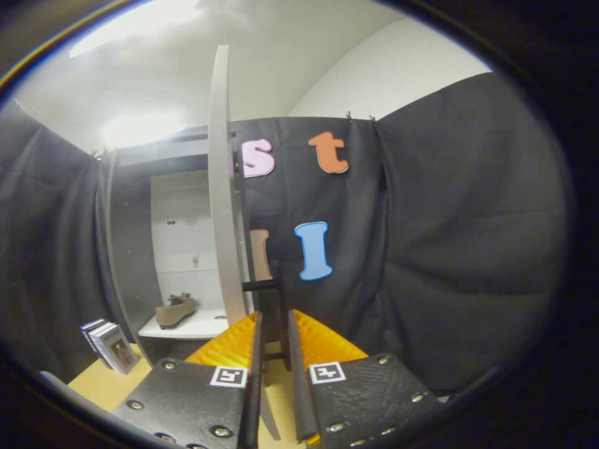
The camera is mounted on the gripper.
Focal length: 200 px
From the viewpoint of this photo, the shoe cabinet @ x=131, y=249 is 441 millimetres away.
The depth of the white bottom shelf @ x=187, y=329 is 434 millimetres.
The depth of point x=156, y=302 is 534 millimetres.
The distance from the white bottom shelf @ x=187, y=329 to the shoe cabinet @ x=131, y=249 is 314 millimetres.
